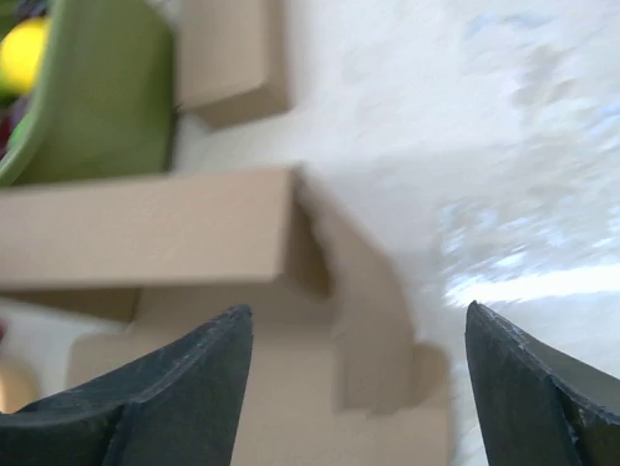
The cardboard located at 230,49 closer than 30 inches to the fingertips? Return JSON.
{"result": true}

